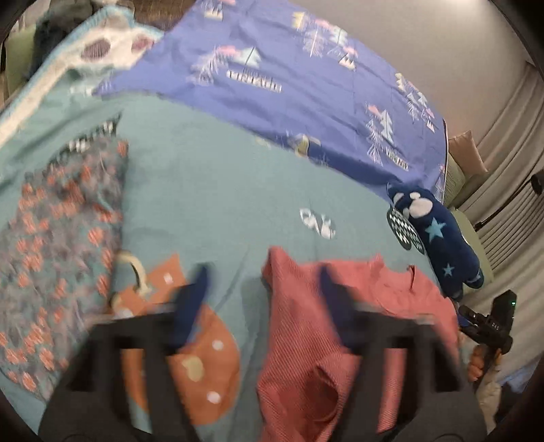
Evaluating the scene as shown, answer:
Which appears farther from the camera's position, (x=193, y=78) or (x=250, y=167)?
(x=193, y=78)

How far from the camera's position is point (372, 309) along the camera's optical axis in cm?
7.9

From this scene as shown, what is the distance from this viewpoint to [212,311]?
0.135 metres

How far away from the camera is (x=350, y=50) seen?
0.651 m

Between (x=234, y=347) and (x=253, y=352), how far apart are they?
1.4 centimetres

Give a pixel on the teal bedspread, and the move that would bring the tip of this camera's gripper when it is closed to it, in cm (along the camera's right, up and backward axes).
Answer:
[218,204], offset (-4.3, 4.6, -6.9)

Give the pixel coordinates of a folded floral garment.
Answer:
(58, 252)

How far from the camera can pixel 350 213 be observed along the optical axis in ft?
0.876

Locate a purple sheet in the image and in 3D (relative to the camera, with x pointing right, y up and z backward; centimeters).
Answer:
(289, 85), at (7.8, 38.9, -54.0)

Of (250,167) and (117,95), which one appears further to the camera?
(117,95)

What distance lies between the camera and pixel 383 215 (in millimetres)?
322

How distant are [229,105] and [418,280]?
0.499 meters

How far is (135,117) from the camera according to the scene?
0.837 ft

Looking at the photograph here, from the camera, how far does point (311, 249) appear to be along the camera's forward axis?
0.640 ft

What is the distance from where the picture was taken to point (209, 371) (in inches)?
4.16

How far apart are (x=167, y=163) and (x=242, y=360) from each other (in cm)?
21.2

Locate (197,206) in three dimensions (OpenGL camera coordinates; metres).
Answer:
(-0.062, 0.008, -0.194)

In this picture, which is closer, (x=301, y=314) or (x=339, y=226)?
(x=301, y=314)

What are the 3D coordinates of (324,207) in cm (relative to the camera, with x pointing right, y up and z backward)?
(7.4, 0.9, -24.4)

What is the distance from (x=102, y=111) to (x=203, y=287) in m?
0.380
